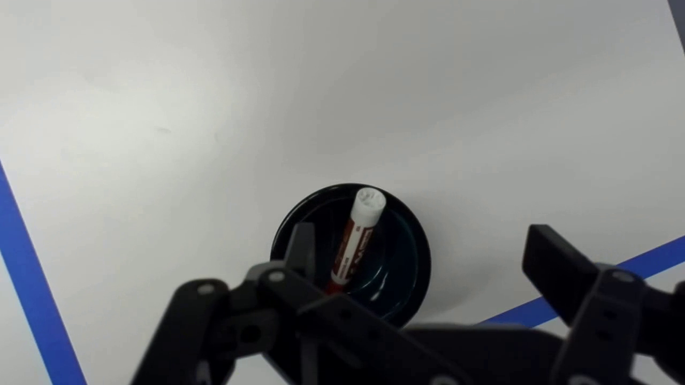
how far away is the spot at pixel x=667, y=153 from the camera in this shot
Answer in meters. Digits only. 0.37
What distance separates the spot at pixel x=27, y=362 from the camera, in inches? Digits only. 12
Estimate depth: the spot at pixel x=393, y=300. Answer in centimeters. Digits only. 28
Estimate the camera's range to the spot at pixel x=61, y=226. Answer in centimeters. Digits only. 31
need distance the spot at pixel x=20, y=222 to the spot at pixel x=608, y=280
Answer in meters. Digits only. 0.38
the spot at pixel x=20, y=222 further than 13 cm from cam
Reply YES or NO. YES
